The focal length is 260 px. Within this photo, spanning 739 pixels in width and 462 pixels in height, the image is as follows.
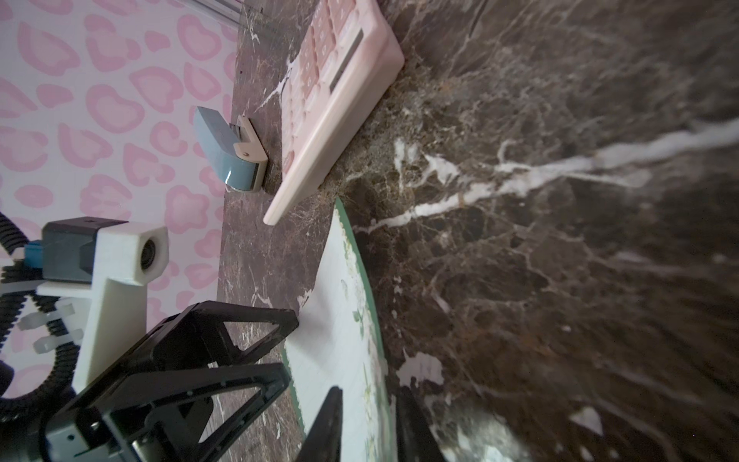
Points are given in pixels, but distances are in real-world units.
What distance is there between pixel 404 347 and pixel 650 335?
0.287ft

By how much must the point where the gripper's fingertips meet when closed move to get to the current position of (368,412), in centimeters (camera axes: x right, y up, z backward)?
(0.1, -3.9, -4.3)

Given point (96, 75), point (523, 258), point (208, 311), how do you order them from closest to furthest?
point (523, 258), point (208, 311), point (96, 75)

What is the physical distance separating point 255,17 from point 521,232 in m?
0.470

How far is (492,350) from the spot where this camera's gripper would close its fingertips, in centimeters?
4.8

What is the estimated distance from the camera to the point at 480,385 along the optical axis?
98 millimetres

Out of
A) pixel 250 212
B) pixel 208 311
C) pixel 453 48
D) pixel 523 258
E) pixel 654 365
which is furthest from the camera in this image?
pixel 250 212

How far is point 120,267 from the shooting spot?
0.143 meters

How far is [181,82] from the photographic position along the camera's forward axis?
1.622 ft

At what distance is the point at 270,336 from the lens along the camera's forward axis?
0.704 feet

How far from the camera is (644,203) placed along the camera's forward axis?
0.068 m

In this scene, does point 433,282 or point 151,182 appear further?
point 151,182

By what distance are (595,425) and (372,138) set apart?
0.479ft

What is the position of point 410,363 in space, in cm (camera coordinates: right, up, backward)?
(2.1, -5.9, -12.5)

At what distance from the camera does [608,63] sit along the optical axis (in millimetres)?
74

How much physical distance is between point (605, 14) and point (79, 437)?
0.842 ft

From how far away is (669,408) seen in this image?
63 millimetres

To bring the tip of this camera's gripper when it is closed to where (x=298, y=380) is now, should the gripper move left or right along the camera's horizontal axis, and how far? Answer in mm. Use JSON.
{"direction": "left", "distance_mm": 56}

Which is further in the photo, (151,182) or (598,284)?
(151,182)

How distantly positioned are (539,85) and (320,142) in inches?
3.40

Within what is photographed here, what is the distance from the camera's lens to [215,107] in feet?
1.750

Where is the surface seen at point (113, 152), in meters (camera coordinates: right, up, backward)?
(-0.442, 0.130, -0.450)

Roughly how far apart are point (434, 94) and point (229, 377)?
17.4cm

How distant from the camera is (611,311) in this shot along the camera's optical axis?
7.1cm

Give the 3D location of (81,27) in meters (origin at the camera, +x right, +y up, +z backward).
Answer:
(-0.453, 0.303, -0.410)

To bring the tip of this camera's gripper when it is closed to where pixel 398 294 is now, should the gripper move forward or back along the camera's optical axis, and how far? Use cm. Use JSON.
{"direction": "forward", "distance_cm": 3.9}

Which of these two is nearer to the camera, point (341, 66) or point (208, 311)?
point (341, 66)
